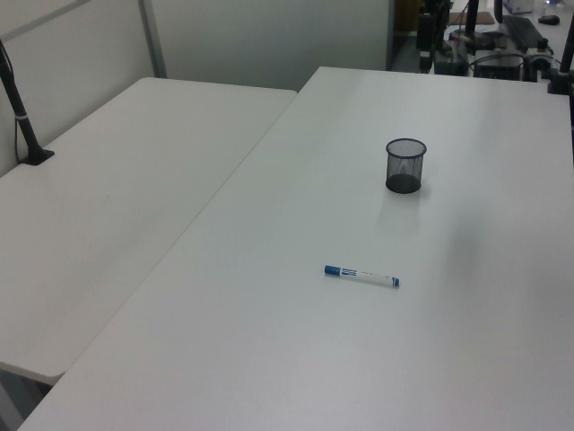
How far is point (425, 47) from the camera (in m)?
0.95
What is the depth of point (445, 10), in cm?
98.0
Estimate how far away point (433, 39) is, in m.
0.96
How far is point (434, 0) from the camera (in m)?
0.94
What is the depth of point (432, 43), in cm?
96.5
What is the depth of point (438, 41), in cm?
105.5
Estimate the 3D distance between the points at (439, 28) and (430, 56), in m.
0.05
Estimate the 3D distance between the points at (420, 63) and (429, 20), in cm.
8.9
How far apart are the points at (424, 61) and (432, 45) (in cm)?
3.2
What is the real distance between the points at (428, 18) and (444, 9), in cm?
7.7
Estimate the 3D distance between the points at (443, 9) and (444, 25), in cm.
4.5
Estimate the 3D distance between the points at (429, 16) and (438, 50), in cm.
14.7
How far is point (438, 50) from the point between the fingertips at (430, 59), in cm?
4.4
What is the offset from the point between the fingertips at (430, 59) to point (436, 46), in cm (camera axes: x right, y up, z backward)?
1.7, 3.3, -2.5
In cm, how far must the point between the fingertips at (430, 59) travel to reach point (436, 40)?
4.8
